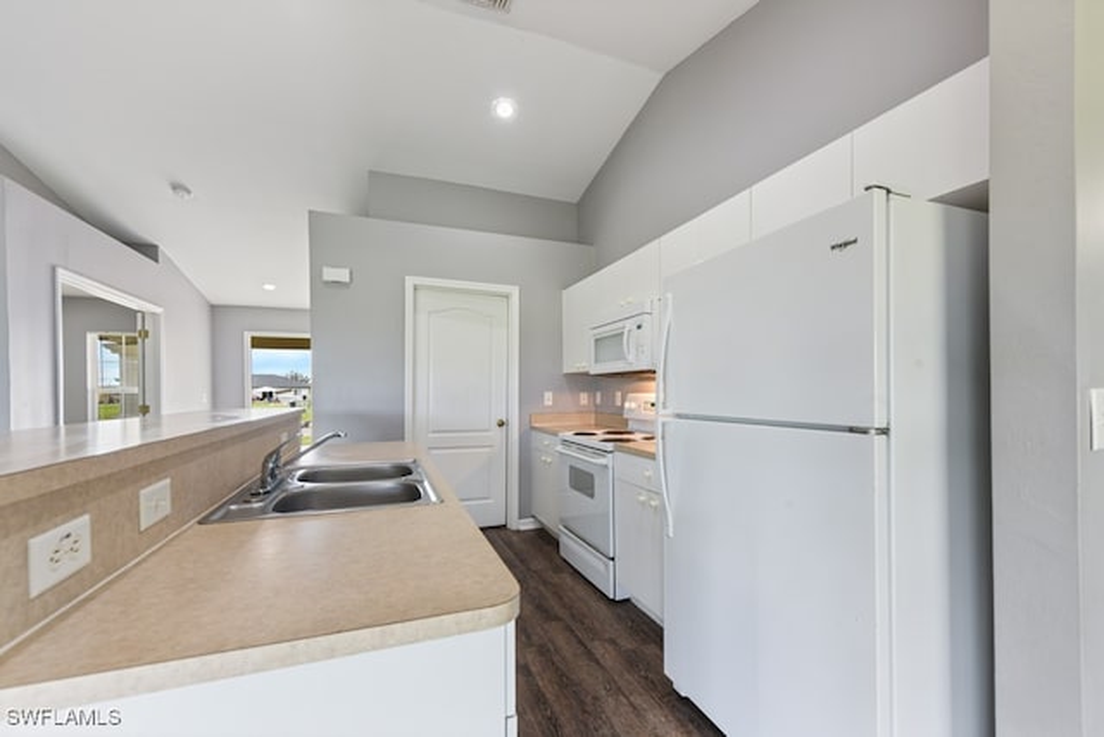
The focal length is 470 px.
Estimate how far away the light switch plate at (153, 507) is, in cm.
93.8
